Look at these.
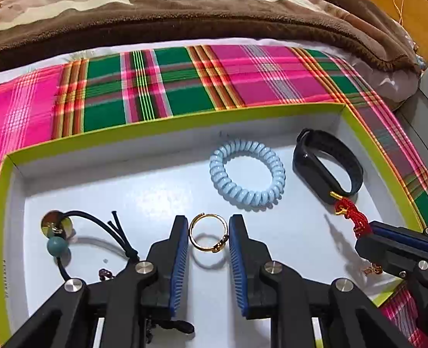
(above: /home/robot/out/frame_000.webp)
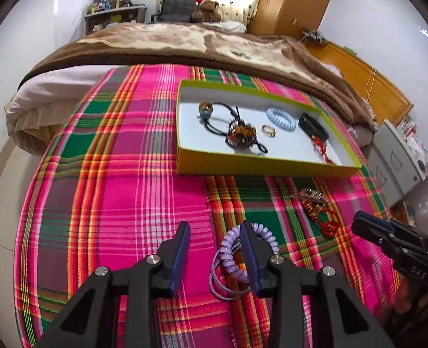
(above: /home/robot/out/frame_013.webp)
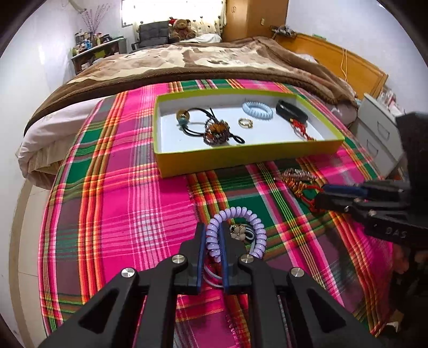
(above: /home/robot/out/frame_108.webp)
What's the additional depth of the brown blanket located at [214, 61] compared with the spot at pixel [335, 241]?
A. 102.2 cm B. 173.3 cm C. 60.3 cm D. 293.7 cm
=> C
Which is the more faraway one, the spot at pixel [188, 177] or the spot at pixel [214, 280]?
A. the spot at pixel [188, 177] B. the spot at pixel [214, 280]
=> A
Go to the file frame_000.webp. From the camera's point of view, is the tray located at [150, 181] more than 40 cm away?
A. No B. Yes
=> A
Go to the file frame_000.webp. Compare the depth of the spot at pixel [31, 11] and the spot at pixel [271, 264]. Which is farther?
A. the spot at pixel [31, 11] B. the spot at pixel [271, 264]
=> A
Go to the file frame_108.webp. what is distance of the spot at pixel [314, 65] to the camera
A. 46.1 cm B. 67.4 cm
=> B
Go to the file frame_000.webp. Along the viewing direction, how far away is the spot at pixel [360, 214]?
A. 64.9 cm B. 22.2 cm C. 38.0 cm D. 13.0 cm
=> D
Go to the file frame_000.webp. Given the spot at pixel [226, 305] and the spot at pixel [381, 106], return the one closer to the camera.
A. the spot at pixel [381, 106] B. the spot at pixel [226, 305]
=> B
